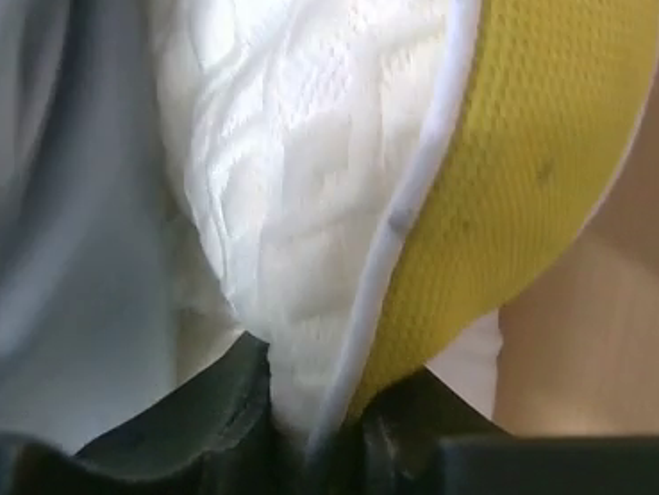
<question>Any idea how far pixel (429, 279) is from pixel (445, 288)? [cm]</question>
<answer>0.3 centimetres.</answer>
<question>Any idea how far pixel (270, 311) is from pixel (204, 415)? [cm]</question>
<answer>2.1 centimetres.</answer>
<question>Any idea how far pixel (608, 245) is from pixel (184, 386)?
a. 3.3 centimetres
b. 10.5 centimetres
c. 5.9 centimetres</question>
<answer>b.</answer>
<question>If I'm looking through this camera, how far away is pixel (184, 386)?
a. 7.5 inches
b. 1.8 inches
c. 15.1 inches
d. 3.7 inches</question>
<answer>d.</answer>
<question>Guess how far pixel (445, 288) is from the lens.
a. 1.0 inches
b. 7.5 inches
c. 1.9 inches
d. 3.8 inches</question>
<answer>d.</answer>
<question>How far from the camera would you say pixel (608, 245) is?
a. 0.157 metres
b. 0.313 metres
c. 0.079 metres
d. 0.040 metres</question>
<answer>a.</answer>
